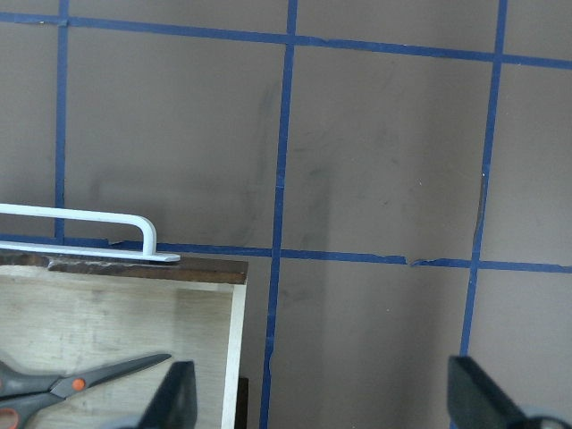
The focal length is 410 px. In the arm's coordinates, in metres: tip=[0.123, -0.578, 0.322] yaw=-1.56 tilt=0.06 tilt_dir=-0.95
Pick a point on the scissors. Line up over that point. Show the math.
Scissors: pixel (29, 393)
Going straight down, the gripper lands at: (285, 248)
Gap right in the picture: about -0.227 m
Gap up in the picture: about -0.102 m
Picture right, in the arm's axes = (cos(yaw), sin(yaw)) = (cos(-1.56), sin(-1.56)) = (0.011, -1.000)
Picture up, in the arm's axes = (-sin(yaw), cos(yaw)) = (1.000, 0.011)
Move = gap right * picture right + gap up * picture up = -0.227 * (0.011, -1.000) + (-0.102) * (1.000, 0.011) = (-0.104, 0.226) m
Target = tip + move = (0.123, -0.578) + (-0.104, 0.226) = (0.019, -0.352) m
Length of the move = sqrt((-0.104)^2 + 0.226^2) = 0.249 m
Lined up before moving (within 0.02 m)? 0.249 >= 0.02, so no
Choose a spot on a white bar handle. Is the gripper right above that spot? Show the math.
White bar handle: pixel (149, 254)
Going straight down, the gripper lands at: (285, 248)
Gap right in the picture: about -0.113 m
Gap up in the picture: about 0.019 m
Picture right, in the arm's axes = (cos(yaw), sin(yaw)) = (cos(-1.56), sin(-1.56)) = (0.011, -1.000)
Picture up, in the arm's axes = (-sin(yaw), cos(yaw)) = (1.000, 0.011)
Move = gap right * picture right + gap up * picture up = -0.113 * (0.011, -1.000) + 0.019 * (1.000, 0.011) = (0.018, 0.113) m
Target = tip + move = (0.123, -0.578) + (0.018, 0.113) = (0.141, -0.465) m
Length of the move = sqrt(0.018^2 + 0.113^2) = 0.114 m
Lined up (within 0.02 m)? 0.114 >= 0.02, so no
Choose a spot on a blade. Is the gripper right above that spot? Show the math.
Blade: pixel (72, 384)
Going straight down, the gripper lands at: (285, 248)
Gap right in the picture: about -0.190 m
Gap up in the picture: about -0.095 m
Picture right, in the arm's axes = (cos(yaw), sin(yaw)) = (cos(-1.56), sin(-1.56)) = (0.011, -1.000)
Picture up, in the arm's axes = (-sin(yaw), cos(yaw)) = (1.000, 0.011)
Move = gap right * picture right + gap up * picture up = -0.190 * (0.011, -1.000) + (-0.095) * (1.000, 0.011) = (-0.097, 0.189) m
Target = tip + move = (0.123, -0.578) + (-0.097, 0.189) = (0.026, -0.389) m
Length of the move = sqrt((-0.097)^2 + 0.189^2) = 0.212 m
Lined up (within 0.02 m)? 0.212 >= 0.02, so no
